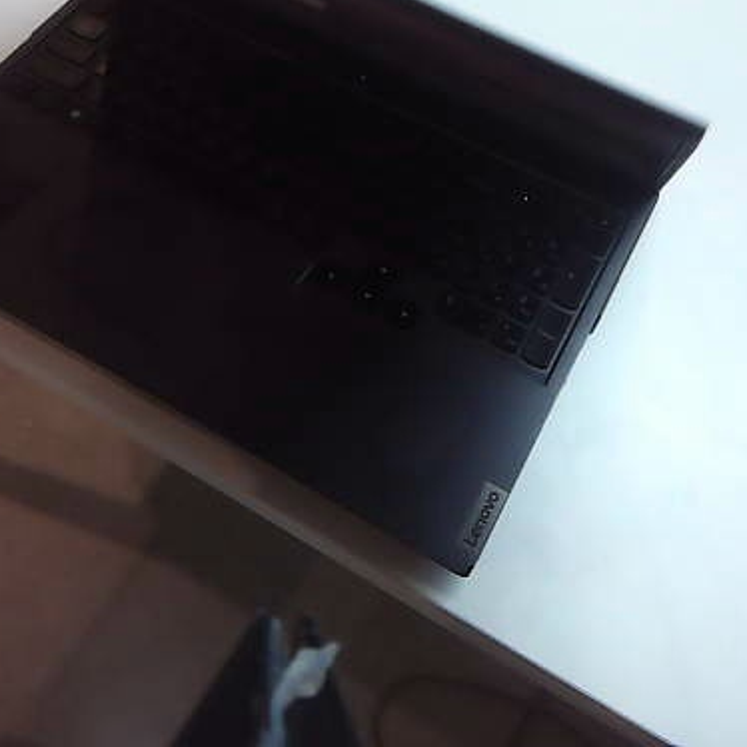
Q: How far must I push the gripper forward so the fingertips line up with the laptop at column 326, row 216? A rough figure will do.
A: Around 35cm forward.
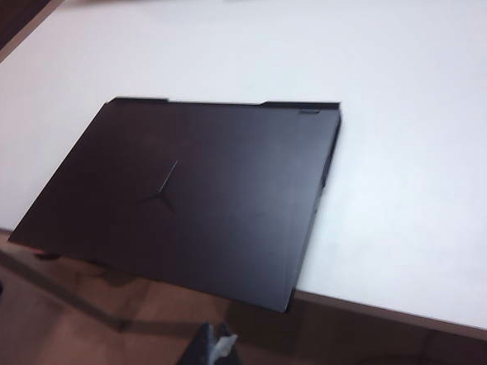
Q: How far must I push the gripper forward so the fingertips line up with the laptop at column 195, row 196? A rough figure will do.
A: Around 29cm forward.
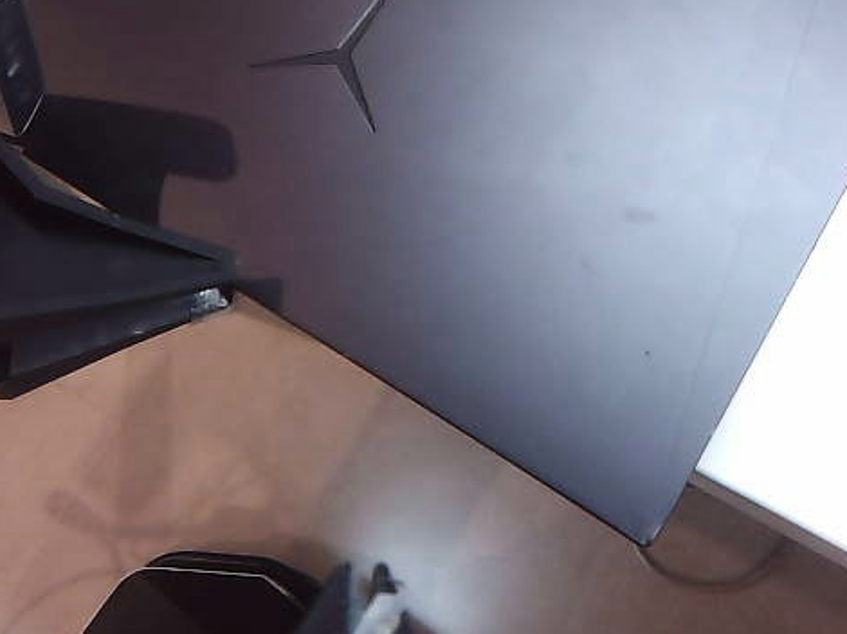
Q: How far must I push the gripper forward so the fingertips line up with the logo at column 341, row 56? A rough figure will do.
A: Around 25cm forward.
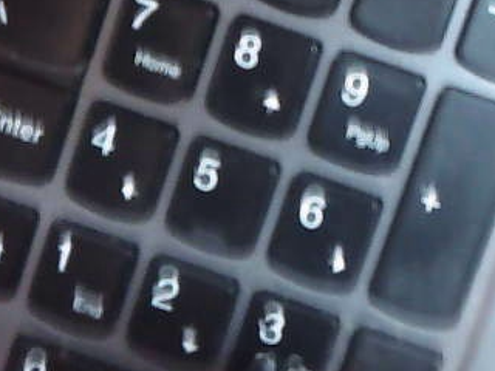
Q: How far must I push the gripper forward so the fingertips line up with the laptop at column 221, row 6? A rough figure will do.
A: Around 3cm forward.
